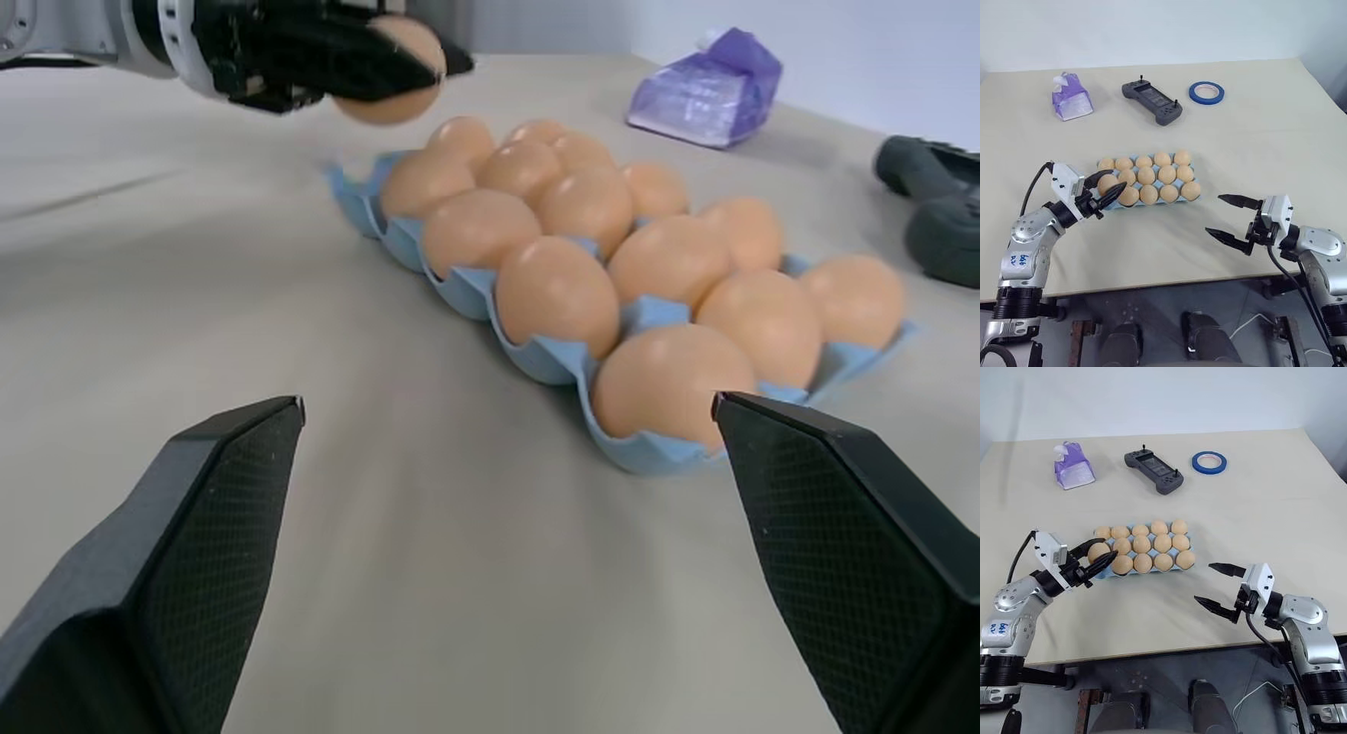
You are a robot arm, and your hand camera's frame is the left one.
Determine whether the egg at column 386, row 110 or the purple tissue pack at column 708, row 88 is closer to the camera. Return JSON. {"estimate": "egg"}
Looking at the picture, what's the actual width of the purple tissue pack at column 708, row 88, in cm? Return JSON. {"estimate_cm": 9.1}
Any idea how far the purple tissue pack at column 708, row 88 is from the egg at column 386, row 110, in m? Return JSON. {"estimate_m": 0.379}
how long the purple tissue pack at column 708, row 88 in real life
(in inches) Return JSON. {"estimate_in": 5.3}
